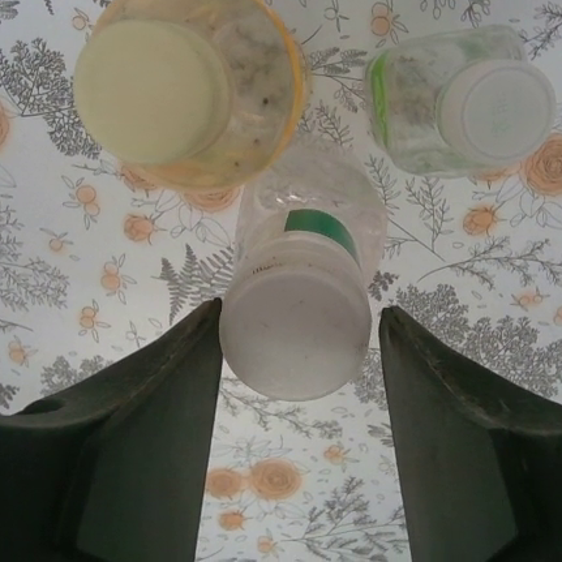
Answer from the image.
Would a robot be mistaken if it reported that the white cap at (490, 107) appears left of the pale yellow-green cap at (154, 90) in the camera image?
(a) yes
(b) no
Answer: a
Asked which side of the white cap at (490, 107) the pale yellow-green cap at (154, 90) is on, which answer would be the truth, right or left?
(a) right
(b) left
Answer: b
